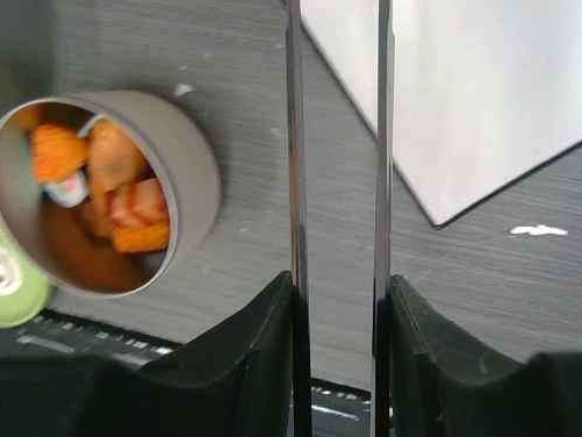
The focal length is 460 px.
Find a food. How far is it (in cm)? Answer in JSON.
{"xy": [60, 152], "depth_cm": 25.3}
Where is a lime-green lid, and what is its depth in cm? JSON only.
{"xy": [18, 291], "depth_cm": 34.6}
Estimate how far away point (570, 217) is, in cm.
27.2
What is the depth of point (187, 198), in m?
0.249
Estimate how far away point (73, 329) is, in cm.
36.6
